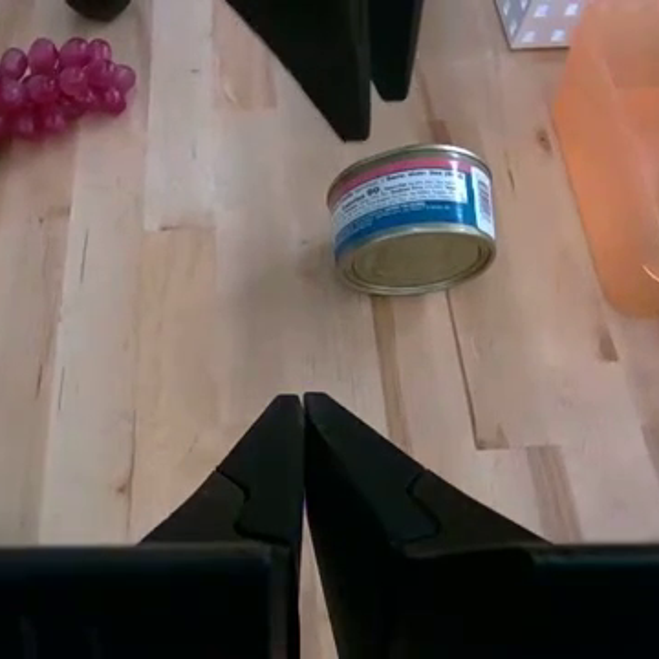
distance from camera to the can located at (410, 198) (centimetres) ... 27.4
the can located at (410, 198) - width (centimetres) ... 7.5
